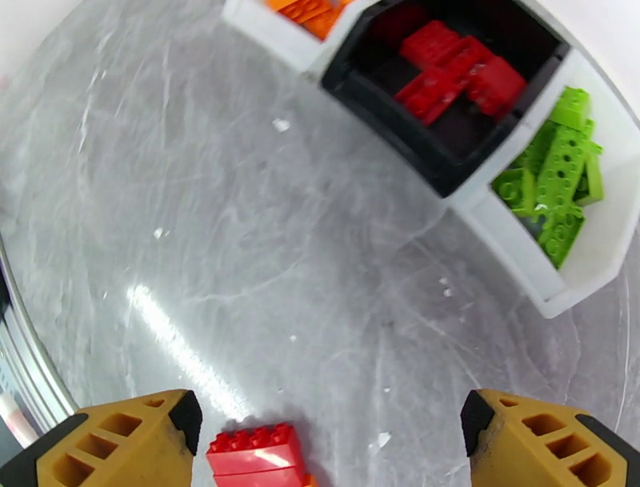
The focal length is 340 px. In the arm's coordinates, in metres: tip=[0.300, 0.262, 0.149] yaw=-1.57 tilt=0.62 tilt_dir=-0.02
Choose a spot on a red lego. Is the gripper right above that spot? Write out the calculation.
Red lego: pixel (256, 457)
Spot straight below the gripper: (328, 344)
Error right in the picture ≈ -0.050 m
Error up in the picture ≈ -0.079 m
Picture right, in the arm's axes = (cos(yaw), sin(yaw)) = (cos(-1.57), sin(-1.57)) = (0.001, -1.000)
Picture up, in the arm's axes = (-sin(yaw), cos(yaw)) = (1.000, 0.001)
Move = error right · picture right + error up · picture up = -0.050 · (0.001, -1.000) + (-0.079) · (1.000, 0.001) = (-0.079, 0.050) m
Target = tip + move = (0.300, 0.262) + (-0.079, 0.050) = (0.221, 0.312) m
Length of the move = √((-0.079)² + 0.050²) = 0.093 m
Lined up (within 0.02 m)? 0.093 ≥ 0.02, so no
